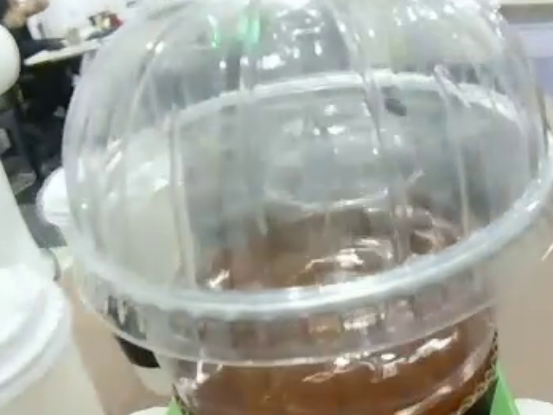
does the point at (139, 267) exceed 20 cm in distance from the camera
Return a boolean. False
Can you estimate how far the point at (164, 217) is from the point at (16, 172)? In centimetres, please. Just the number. 383.0
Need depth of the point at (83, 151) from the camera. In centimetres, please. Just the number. 9.4
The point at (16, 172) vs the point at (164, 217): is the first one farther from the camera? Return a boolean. True
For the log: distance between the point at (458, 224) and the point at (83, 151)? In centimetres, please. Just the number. 6.2
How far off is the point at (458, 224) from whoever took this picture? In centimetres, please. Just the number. 8.2
